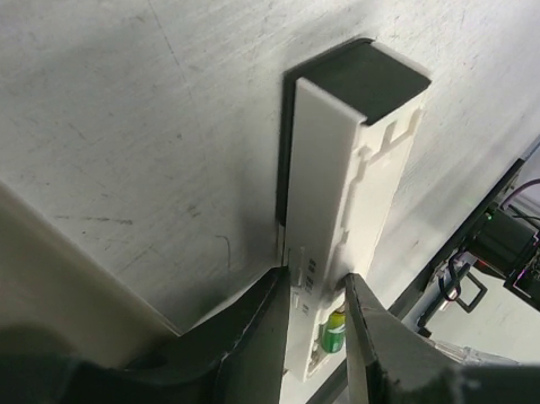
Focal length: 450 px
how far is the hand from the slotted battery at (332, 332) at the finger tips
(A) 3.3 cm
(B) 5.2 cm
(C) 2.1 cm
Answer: (A)
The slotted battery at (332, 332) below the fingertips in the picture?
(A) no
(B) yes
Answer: (B)
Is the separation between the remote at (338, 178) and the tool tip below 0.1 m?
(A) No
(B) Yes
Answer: (B)
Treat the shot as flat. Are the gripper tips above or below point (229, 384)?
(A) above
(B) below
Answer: (A)
